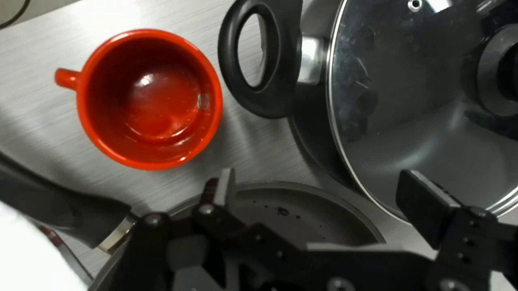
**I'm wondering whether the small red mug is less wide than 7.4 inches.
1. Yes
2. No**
1.

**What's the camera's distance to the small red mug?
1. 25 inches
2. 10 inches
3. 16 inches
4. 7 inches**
2.

